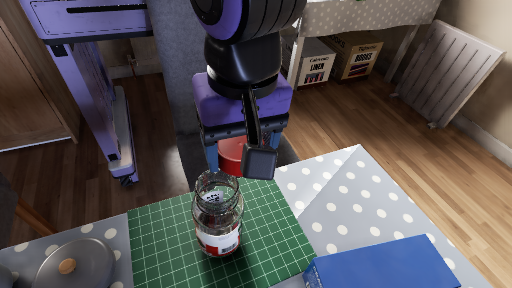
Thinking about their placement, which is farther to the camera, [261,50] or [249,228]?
[249,228]

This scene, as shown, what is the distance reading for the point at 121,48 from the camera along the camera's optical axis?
1.93 meters

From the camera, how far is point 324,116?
1932 millimetres

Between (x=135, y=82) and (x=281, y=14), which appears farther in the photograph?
(x=135, y=82)

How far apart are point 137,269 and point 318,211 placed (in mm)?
344

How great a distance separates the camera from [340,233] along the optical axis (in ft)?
1.60

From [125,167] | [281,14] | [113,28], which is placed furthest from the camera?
[125,167]

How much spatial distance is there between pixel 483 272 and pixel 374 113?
117.8 centimetres

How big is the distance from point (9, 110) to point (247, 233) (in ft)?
4.95

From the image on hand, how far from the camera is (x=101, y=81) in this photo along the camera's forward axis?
1.37 meters

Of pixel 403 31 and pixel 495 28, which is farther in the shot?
pixel 403 31

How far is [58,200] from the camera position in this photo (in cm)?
129.2

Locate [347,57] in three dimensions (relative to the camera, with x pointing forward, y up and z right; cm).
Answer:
(208.0, 70.8, 74.9)

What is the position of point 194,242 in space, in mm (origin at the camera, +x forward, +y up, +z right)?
(453, -176, -110)

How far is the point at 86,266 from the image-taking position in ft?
1.29

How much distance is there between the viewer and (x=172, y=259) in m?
0.43

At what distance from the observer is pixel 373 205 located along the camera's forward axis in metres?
0.54

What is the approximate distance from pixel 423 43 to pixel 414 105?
0.47 m

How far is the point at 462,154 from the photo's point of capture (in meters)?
1.76

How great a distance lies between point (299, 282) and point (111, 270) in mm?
303

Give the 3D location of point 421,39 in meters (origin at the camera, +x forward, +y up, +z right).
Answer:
(2.069, 0.852, 1.349)

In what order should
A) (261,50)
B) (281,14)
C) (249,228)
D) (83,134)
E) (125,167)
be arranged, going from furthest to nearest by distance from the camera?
(83,134)
(125,167)
(249,228)
(261,50)
(281,14)

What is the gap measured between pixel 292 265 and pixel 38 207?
1.41m
